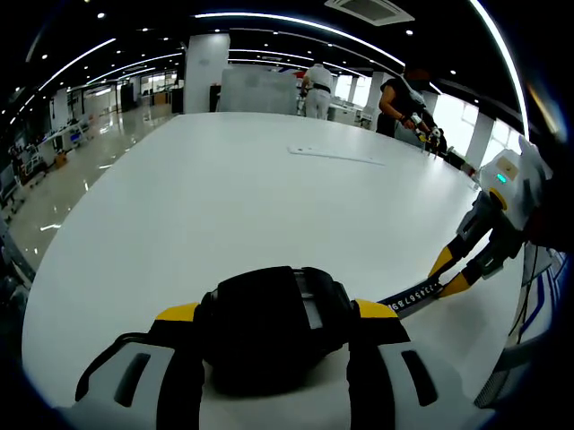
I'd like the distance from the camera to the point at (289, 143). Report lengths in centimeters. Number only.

51

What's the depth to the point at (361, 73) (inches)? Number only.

183

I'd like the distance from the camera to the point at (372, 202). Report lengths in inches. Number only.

13

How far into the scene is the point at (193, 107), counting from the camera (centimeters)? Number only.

357

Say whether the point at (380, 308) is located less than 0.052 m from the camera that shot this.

no

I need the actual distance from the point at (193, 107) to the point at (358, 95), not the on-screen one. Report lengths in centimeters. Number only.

513

